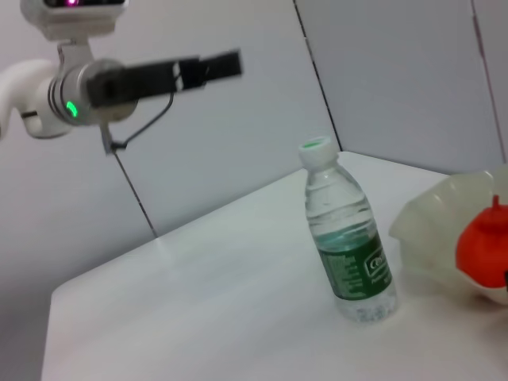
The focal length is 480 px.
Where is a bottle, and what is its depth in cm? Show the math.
Pixel: (343, 226)
Endpoints: (314, 140), (374, 321)
Size in the image = sqrt((374 - 314)^2 + (321 - 140)^2) = 191 px
Actual size: about 18.0 cm
Distance from the camera = focal length * actual size / size in the image = 480 * 18.0 / 191 = 45.2 cm
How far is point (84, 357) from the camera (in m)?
0.584
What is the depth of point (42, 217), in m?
0.815
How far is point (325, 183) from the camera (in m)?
0.426
